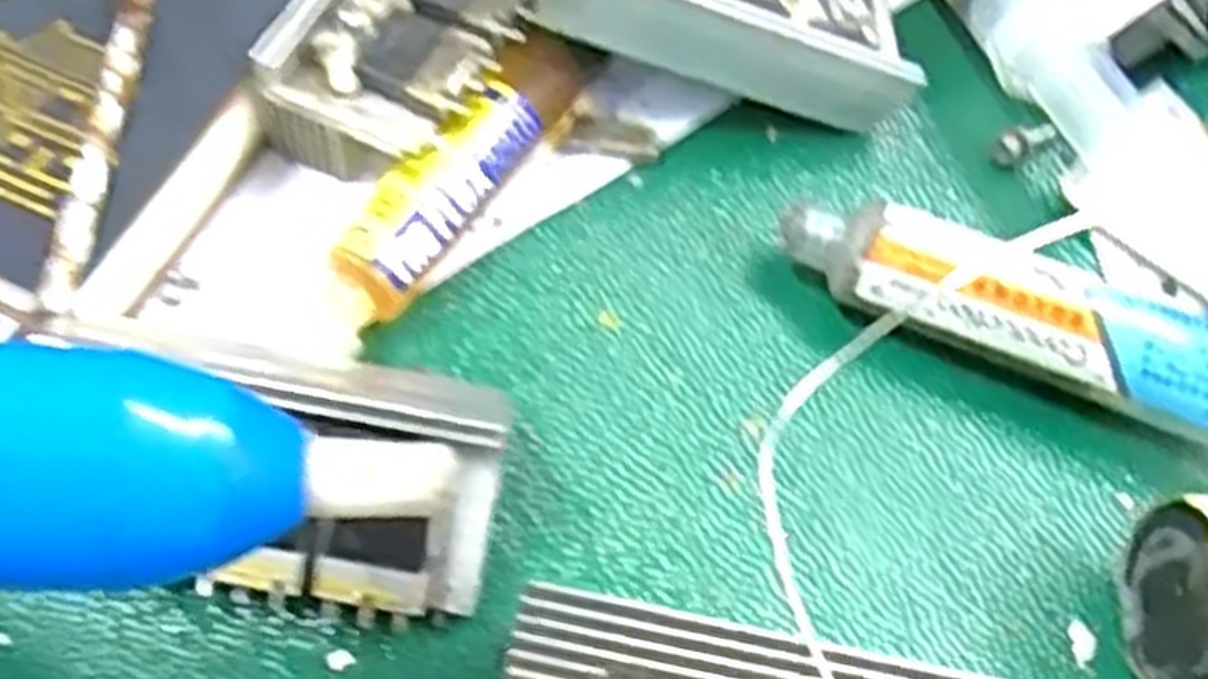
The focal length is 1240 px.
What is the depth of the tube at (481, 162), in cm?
21.6
